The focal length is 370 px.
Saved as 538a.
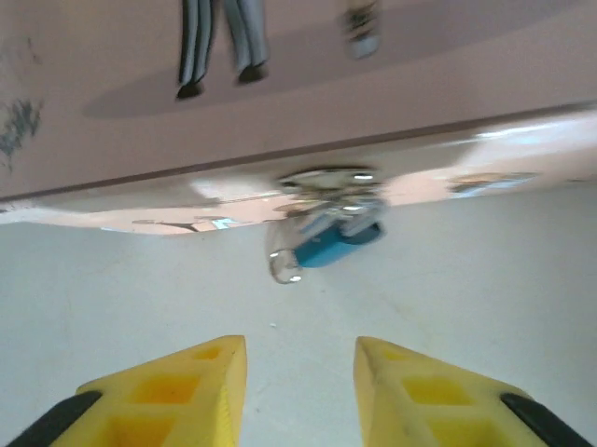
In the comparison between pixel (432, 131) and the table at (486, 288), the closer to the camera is pixel (432, 131).
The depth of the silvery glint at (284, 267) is 160 mm.
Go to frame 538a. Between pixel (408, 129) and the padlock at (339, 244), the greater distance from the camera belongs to the padlock at (339, 244).
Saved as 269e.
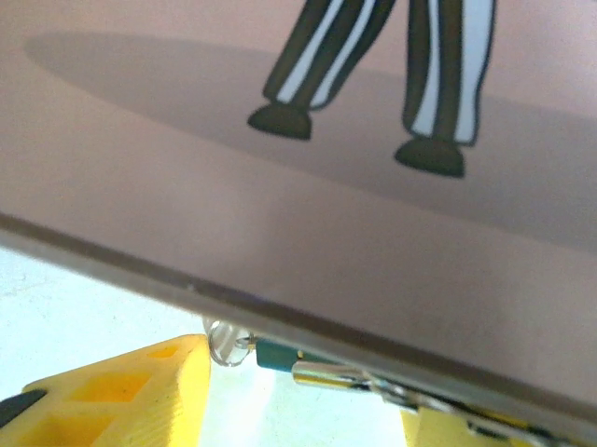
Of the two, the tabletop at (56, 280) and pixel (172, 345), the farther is the tabletop at (56, 280).
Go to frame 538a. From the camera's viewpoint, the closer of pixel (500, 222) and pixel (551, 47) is pixel (551, 47).
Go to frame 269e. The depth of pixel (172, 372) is 71 mm.
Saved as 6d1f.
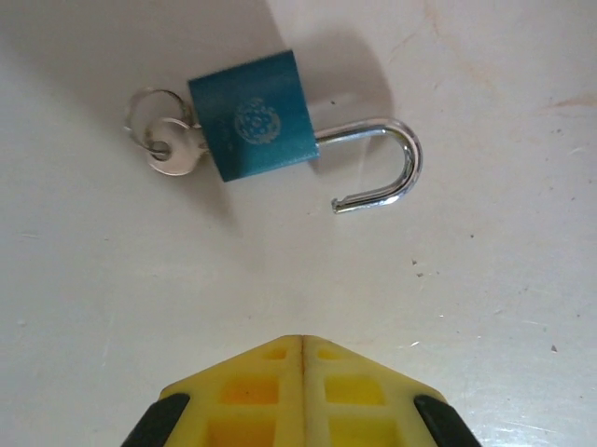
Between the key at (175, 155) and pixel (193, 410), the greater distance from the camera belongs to the key at (175, 155).
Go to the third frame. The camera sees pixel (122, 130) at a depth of 92 mm.
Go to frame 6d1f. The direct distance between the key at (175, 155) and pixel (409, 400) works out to 76 mm.
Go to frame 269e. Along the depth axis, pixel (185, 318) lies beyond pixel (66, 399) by 56 mm.
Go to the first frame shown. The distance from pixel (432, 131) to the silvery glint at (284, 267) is 103 mm.
